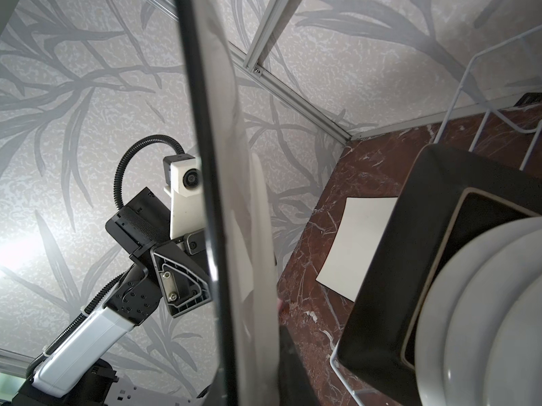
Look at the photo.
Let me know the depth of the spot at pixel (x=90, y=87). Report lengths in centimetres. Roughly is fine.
59
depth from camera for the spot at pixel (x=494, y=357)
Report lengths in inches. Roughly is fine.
6
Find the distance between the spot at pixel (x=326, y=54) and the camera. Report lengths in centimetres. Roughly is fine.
54
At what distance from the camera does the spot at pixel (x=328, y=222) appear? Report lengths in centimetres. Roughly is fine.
67
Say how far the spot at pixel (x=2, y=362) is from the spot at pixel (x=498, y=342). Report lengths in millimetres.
1040
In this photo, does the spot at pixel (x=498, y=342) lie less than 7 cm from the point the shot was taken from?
No.
